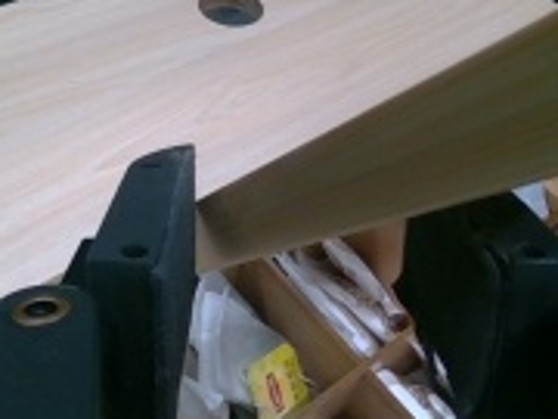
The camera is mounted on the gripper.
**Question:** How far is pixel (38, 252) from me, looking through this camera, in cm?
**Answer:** approximately 34.4 centimeters

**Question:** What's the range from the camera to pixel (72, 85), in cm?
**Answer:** approximately 42.5 centimeters

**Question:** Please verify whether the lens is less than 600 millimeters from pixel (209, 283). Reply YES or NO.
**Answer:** YES

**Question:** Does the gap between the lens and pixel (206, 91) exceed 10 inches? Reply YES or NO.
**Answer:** YES

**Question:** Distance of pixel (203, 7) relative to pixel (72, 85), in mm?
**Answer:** approximately 138 millimeters

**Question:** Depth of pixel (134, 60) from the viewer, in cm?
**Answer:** approximately 44.8 centimeters

